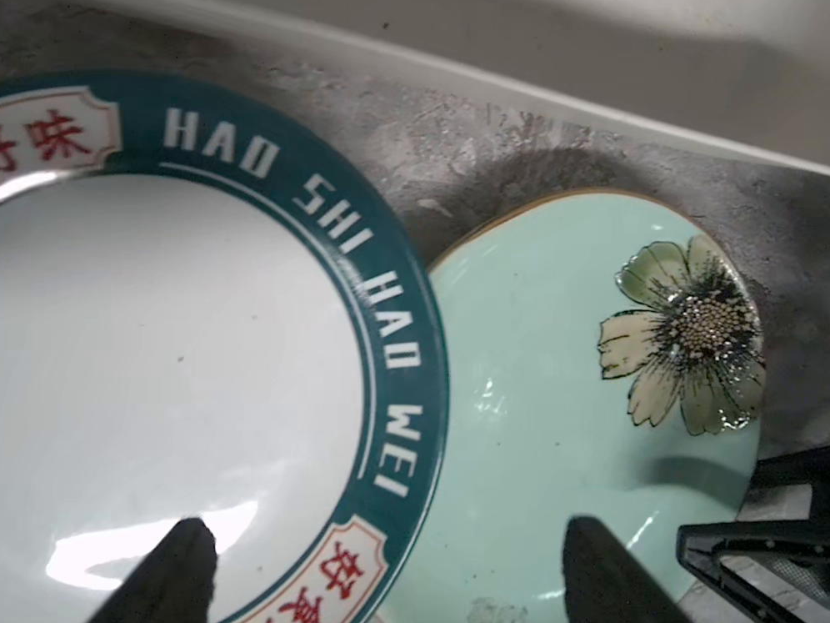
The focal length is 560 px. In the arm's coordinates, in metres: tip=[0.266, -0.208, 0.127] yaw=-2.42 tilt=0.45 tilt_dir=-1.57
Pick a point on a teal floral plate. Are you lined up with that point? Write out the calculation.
Teal floral plate: at (601, 324)
Spot straight below the gripper: (302, 370)
Offset right in the image ≈ 0.133 m
Offset up in the image ≈ -0.004 m
Image right, in the arm's axes = (cos(yaw), sin(yaw)) = (cos(-2.42), sin(-2.42)) = (-0.751, -0.661)
Image up, in the arm's axes = (-sin(yaw), cos(yaw)) = (0.661, -0.751)
Move = offset right × image right + offset up × image up = 0.133 × (-0.751, -0.661) + (-0.004) × (0.661, -0.751) = (-0.103, -0.085) m
New position = tip + move = (0.266, -0.208) + (-0.103, -0.085) = (0.163, -0.293) m
Length of the move = √((-0.103)² + (-0.085)²) = 0.134 m
Lined up (within 0.02 m)? 0.134 ≥ 0.02, so no
